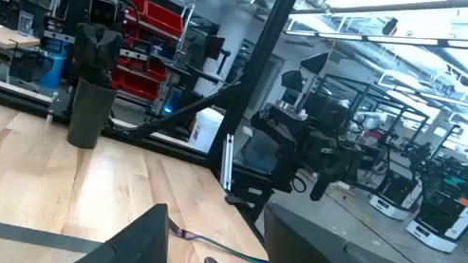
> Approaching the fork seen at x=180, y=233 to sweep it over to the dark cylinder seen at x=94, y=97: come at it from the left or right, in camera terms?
Right
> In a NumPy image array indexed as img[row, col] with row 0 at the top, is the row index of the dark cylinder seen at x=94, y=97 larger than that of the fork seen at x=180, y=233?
No
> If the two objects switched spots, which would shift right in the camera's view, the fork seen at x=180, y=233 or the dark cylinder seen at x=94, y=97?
The dark cylinder
